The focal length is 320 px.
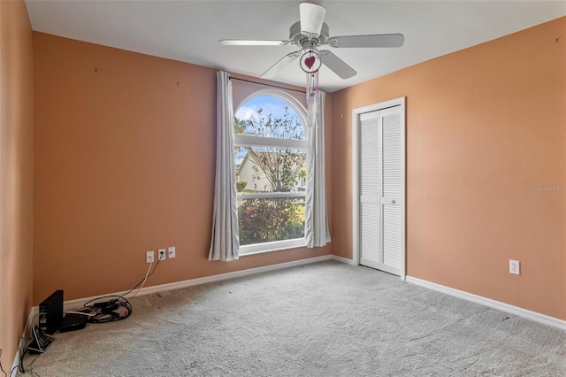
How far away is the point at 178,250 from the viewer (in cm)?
345

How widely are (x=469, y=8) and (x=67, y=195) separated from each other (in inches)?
142

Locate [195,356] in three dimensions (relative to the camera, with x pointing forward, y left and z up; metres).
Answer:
(2.13, 0.58, -1.12)

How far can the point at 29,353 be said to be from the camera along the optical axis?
2.14 m

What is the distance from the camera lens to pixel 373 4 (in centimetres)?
229

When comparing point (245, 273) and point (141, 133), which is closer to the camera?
point (141, 133)

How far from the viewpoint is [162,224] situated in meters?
3.35

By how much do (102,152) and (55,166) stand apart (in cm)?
39

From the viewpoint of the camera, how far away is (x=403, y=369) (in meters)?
1.98

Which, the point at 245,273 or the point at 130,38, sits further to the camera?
the point at 245,273

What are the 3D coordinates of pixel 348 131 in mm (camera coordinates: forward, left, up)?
(4434, -915, 793)

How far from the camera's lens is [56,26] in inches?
105

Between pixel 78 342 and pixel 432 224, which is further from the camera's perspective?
pixel 432 224

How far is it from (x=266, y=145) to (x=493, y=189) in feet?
8.29

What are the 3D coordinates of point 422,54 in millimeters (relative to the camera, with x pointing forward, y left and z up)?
(3238, -1414, 1360)

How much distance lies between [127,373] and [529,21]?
12.6 feet

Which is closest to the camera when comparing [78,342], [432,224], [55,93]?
[78,342]

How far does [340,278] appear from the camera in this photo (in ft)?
12.5

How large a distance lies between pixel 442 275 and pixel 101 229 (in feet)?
11.3

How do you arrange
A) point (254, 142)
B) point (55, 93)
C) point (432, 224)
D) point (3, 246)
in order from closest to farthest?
point (3, 246) < point (55, 93) < point (432, 224) < point (254, 142)

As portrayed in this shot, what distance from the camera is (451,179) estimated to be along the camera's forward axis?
3.23 m

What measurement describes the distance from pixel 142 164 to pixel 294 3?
2.07 metres

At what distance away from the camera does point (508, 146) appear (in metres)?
2.79
